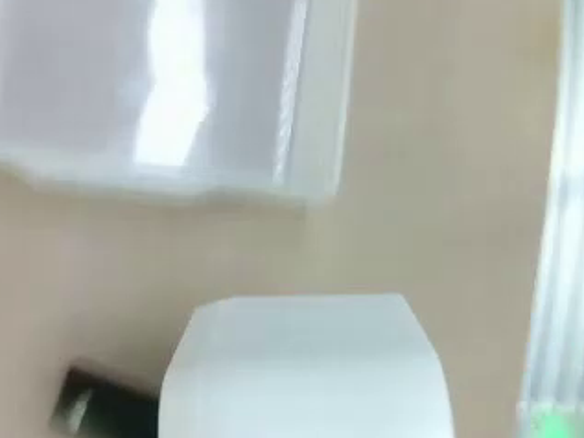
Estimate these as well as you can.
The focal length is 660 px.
<question>depth of point 245,403</question>
<answer>97 millimetres</answer>
<question>Pick the farther one: point 363,357 or point 148,359.</question>
<answer>point 148,359</answer>
<question>need distance point 148,359 to point 245,403</question>
<answer>294 millimetres</answer>
<question>What distance separates point 336,94 from the camera?</question>
<answer>393 millimetres</answer>
<question>What distance is point 490,113 from the camera at?</question>
<answer>437 millimetres</answer>
